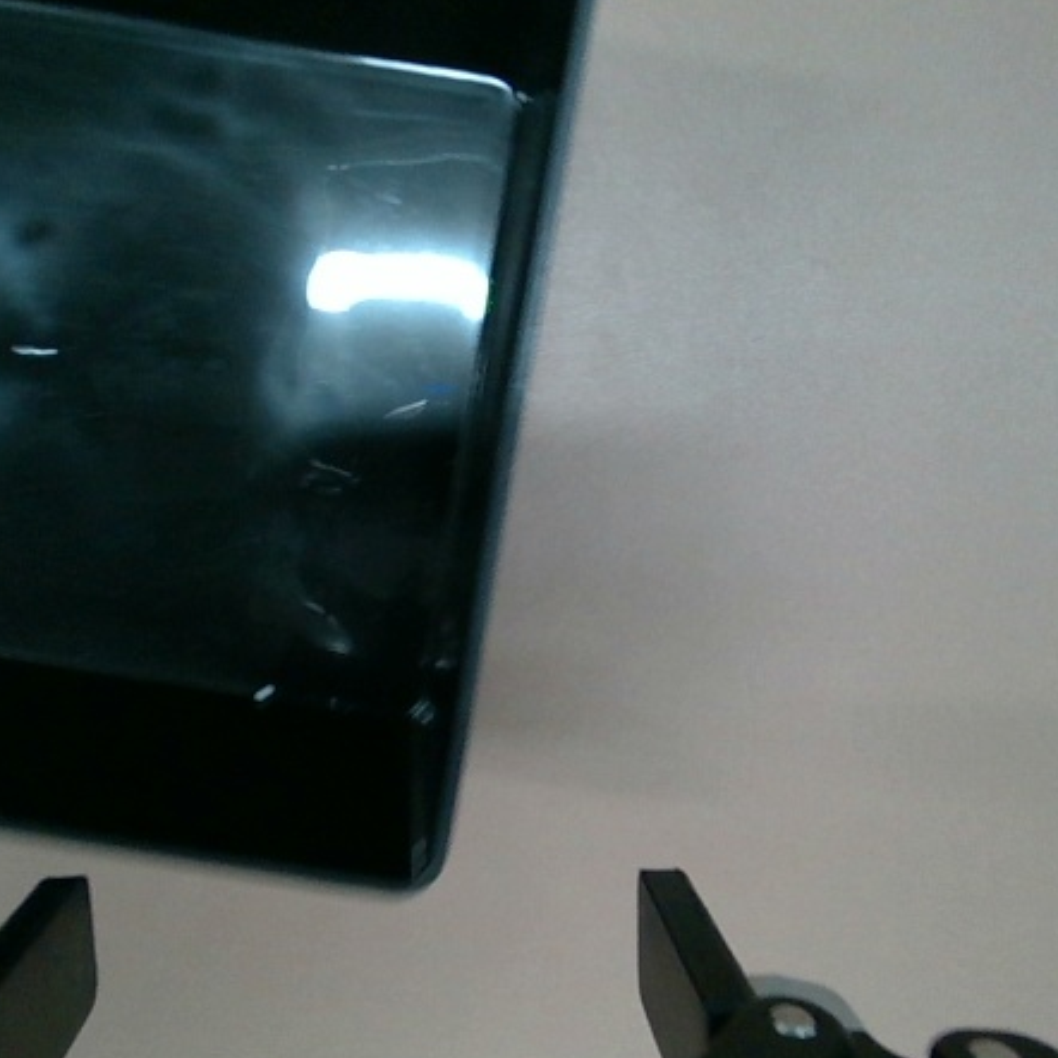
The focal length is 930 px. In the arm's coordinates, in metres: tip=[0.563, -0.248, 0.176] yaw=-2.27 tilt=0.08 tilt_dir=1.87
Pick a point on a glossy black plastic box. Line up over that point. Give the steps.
Glossy black plastic box: at (94, 302)
Going straight down, the gripper lands at: (413, 626)
Gap right in the image ≈ -0.110 m
Gap up in the image ≈ 0.117 m
Image right, in the arm's axes = (cos(yaw), sin(yaw)) = (cos(-2.27), sin(-2.27)) = (-0.644, -0.765)
Image up, in the arm's axes = (-sin(yaw), cos(yaw)) = (0.765, -0.644)
Move = gap right × image right + gap up × image up = -0.110 × (-0.644, -0.765) + 0.117 × (0.765, -0.644) = (0.160, 0.009) m
Goal = tip + move = (0.563, -0.248) + (0.160, 0.009) = (0.723, -0.239) m
Distance to move = √(0.160² + 0.009²) = 0.160 m
Lined up before moving (within 0.02 m)? 0.160 ≥ 0.02, so no
